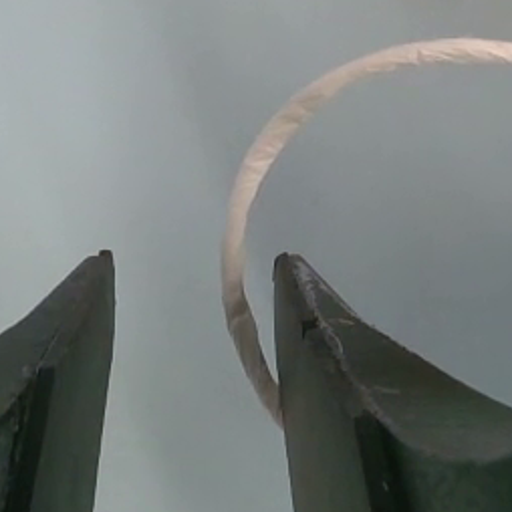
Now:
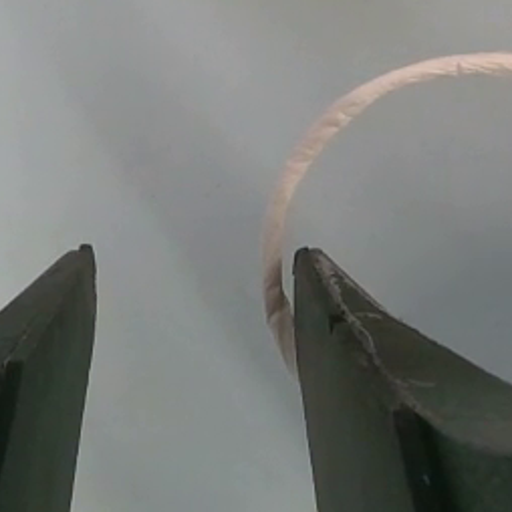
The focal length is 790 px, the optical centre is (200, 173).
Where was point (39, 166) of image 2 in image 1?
[143, 145]
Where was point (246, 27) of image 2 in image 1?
[378, 33]
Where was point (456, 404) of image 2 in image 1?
on the gripper
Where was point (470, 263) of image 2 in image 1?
out of view
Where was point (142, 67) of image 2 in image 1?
[262, 59]
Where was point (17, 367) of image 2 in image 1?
on the gripper
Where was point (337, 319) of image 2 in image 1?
on the gripper
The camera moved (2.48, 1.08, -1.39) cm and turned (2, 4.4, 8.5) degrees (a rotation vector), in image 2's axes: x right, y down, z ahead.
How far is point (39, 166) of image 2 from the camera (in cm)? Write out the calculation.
In image 1: (143, 145)
Lens distortion: small
Without the rotation = (143, 145) rotated by (-2, -4.4, -8.5) degrees = (80, 186)
Shift in x = 80 − 39 = 41 px
Pixels from centre = 80 − 200 = -120 px
Depth = (focal length × move right − pixels from centre × move ahead) ÷ shift = (790 × 2.48 − (-120) × (-1.39)) ÷ 41 = (1959.2 − 166.8) ÷ 41 = 1792.4 ÷ 41 = 43.7 cm
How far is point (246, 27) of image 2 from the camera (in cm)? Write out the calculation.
In image 1: (378, 33)
Lens distortion: small
Without the rotation = (378, 33) rotated by (-2, -4.4, -8.5) degrees = (295, 43)
Shift in x = 295 − 246 = 49 px
Pixels from centre = 295 − 200 = 95 px
Depth = (focal length × move right − pixels from centre × move ahead) ÷ shift = (790 × 2.48 − 95 × (-1.39)) ÷ 49 = (1959.2 − (-132.05)) ÷ 49 = 2091.25 ÷ 49 = 42.7 cm
